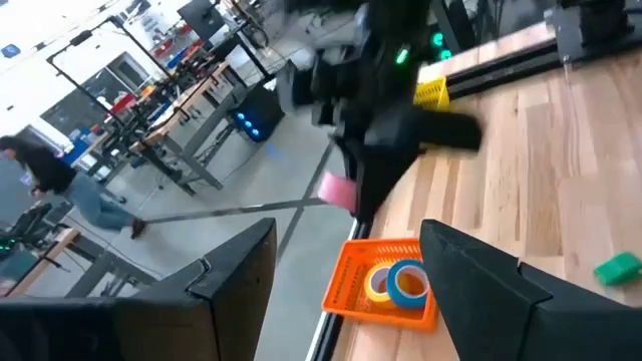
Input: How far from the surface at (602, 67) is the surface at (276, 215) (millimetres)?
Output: 2156 millimetres
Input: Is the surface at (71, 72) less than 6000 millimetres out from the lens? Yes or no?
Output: yes
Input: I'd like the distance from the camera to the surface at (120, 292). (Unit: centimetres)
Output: 267.9 centimetres
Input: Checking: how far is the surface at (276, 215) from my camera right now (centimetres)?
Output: 246.9 centimetres
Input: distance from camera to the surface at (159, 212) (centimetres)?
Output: 408.4 centimetres
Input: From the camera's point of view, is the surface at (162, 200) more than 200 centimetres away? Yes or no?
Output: yes
